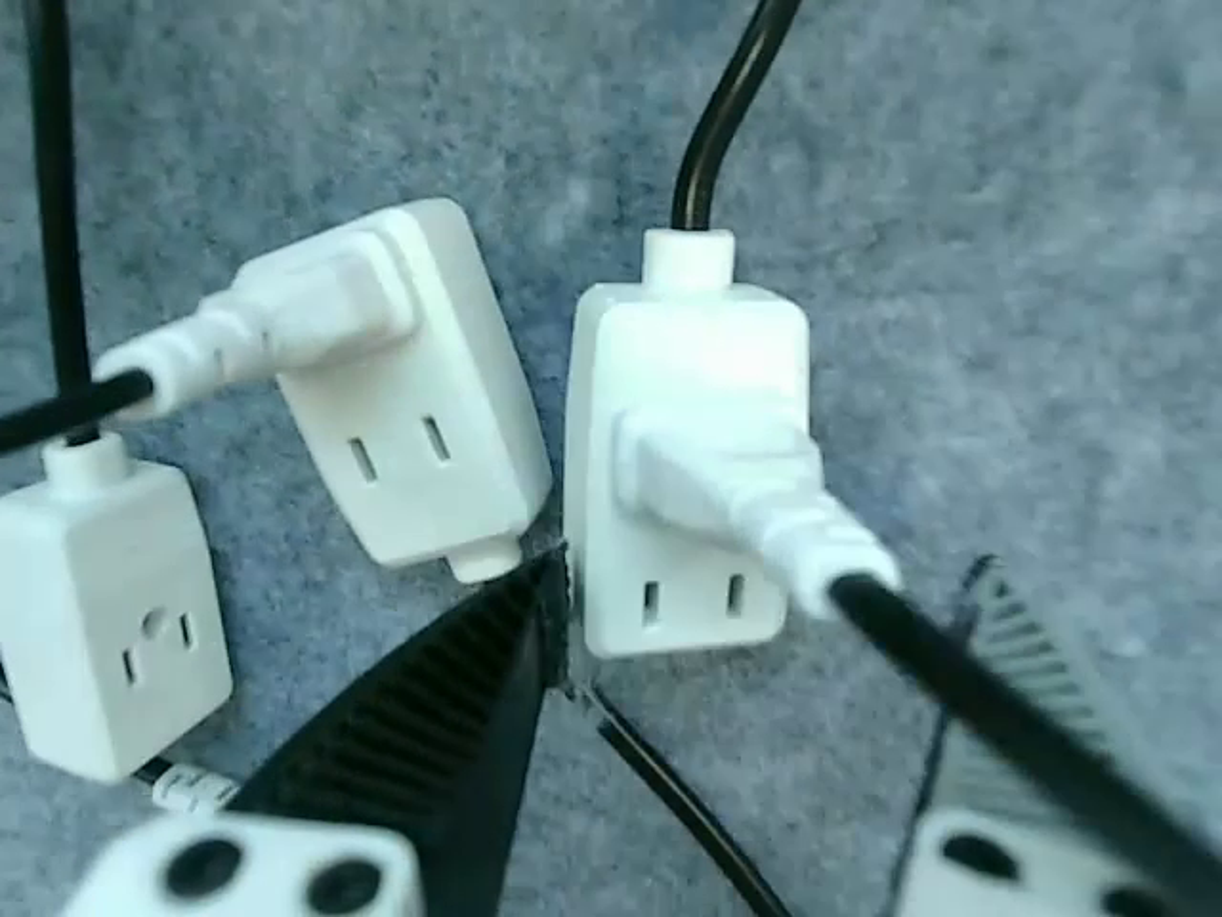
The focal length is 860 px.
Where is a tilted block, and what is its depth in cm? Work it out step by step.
Location: (430, 409)
Edges: (304, 440), (518, 363)
Apparent span = √((518 − 304)² + (440 − 363)²) = 227 px
True span ≈ 3.1 cm
Distance from the camera = focal length × true span / apparent span = 860 × 3.1 / 227 = 11.7 cm
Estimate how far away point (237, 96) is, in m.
0.127
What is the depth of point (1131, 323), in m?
0.113
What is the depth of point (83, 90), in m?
0.131
